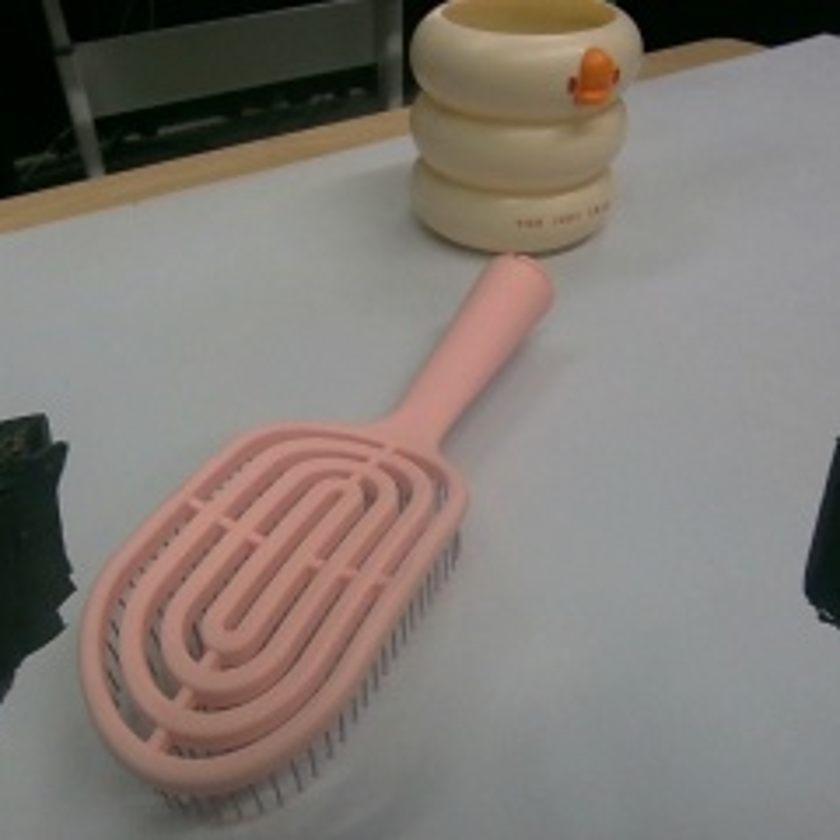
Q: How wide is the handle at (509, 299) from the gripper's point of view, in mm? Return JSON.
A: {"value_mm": 21}
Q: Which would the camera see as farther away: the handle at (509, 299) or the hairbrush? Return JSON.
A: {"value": "handle"}
